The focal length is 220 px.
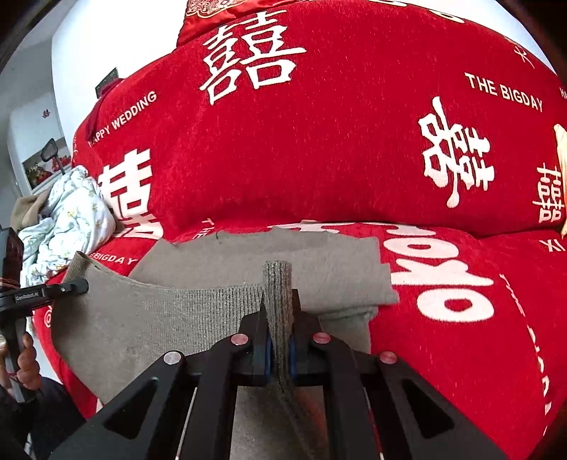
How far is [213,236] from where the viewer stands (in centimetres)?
44.7

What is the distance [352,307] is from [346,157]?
255 millimetres

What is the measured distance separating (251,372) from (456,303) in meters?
0.269

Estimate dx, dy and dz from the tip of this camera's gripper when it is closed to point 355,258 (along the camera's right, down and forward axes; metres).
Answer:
(0.107, -0.012, 0.164)

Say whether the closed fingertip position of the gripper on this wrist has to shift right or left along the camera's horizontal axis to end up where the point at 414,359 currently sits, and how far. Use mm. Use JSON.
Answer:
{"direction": "right", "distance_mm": 132}

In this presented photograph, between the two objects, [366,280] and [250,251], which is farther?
[250,251]

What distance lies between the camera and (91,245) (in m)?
0.508

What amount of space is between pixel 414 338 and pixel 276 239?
0.279 meters

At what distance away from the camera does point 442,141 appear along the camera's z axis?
0.280m

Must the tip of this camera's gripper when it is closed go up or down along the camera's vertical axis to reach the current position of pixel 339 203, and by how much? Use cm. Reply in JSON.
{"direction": "up", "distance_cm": 10.6}

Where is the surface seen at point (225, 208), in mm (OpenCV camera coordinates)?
(-114, -71, 463)

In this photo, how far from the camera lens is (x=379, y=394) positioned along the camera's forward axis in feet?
0.180

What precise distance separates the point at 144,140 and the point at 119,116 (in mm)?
176

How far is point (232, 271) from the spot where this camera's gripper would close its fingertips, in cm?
21.6

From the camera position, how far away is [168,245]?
423mm

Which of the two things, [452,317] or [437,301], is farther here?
[437,301]

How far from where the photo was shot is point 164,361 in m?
0.063

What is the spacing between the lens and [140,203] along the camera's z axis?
1.825 ft

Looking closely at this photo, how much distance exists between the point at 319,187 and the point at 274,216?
0.117 m

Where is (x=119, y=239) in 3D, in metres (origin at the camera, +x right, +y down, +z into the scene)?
(-0.524, -0.008, 0.582)

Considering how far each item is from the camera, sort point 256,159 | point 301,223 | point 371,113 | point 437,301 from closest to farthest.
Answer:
point 437,301
point 371,113
point 256,159
point 301,223

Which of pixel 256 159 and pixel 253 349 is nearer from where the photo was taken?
pixel 253 349

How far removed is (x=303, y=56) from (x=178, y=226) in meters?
0.516

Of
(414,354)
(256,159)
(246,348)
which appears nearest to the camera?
(246,348)

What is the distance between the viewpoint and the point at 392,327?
20.0 cm

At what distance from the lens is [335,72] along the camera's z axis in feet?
0.993

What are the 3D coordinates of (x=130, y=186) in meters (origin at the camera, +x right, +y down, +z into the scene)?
(-0.465, -0.173, 0.557)
